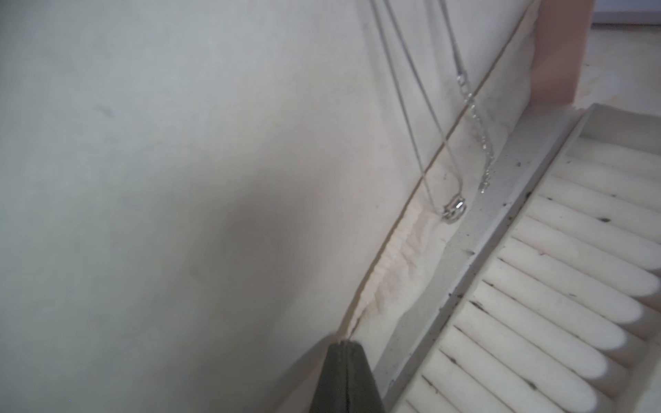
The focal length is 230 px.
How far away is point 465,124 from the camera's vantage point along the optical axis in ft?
0.371

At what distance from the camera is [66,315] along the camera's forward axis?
1.58 inches

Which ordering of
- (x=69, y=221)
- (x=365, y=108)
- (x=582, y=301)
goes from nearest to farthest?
(x=69, y=221) < (x=365, y=108) < (x=582, y=301)

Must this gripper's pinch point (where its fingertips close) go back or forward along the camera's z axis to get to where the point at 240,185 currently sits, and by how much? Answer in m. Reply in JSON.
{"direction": "back", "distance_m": 0.043}

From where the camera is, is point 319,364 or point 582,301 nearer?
point 319,364

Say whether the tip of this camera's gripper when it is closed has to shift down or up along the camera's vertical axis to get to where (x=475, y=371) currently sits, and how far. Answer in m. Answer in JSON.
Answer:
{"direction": "down", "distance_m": 0.042}

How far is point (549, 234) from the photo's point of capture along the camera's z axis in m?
0.161

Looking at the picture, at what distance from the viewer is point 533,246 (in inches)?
6.35

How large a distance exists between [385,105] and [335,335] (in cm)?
9.7

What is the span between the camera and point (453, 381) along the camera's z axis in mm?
149

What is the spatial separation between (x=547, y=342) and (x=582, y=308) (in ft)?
0.096

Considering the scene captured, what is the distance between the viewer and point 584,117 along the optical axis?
0.177m

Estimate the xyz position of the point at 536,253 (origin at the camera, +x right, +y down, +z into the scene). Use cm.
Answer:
(13.8, 2.3, 16.0)

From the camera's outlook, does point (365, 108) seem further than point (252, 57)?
Yes

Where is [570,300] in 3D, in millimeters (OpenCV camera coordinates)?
(146, 49, 144)

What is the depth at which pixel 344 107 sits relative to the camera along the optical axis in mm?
60

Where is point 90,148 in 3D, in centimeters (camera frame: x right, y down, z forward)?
(-3.8, -1.0, 3.6)

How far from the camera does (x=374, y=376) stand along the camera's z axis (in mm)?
149

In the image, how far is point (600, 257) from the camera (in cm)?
14.7

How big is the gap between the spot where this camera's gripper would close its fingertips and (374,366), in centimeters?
5.4

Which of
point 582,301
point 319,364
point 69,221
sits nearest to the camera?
point 69,221

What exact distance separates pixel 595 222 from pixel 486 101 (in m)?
0.116

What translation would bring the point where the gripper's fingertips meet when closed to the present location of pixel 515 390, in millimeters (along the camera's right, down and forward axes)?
(106, 46, 42)

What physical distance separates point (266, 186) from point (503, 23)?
0.421 ft

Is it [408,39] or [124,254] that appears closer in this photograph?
[124,254]

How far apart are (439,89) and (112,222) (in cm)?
10.2
